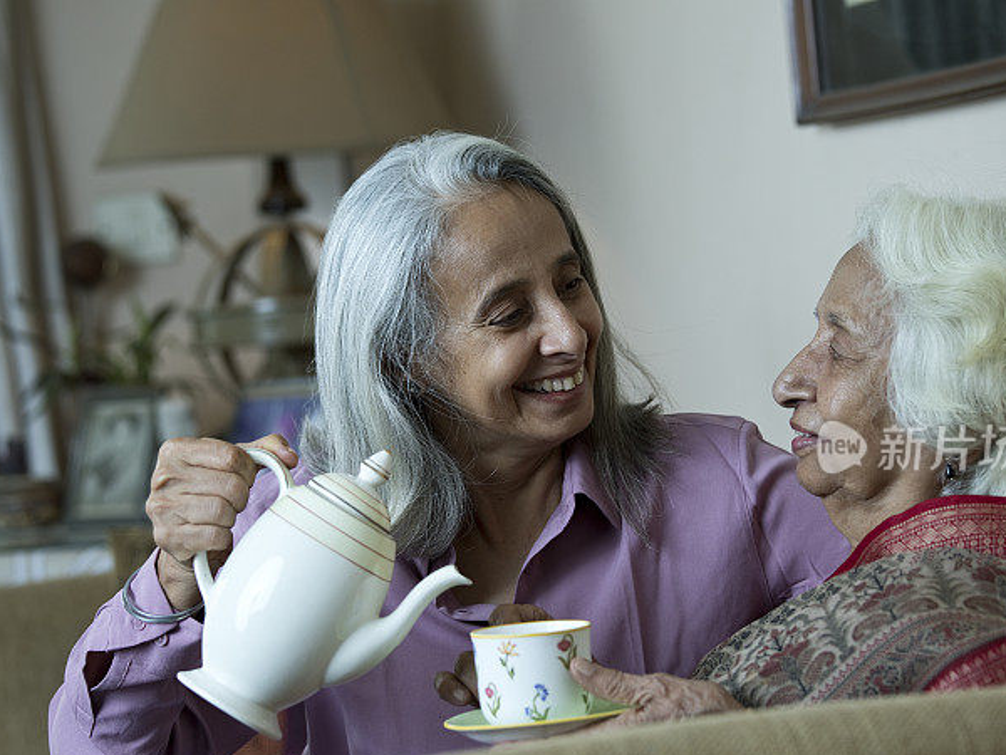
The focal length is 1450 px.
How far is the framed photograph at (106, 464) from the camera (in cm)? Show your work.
Edges: (118, 389), (108, 524)
Physical size ~ 25.5 cm
Size in pixels = sqrt((118 - 108)**2 + (524 - 389)**2) = 135 px
Distance = focal length * physical size / size in pixels = 1450 * 25.5 / 135 = 273.9 cm
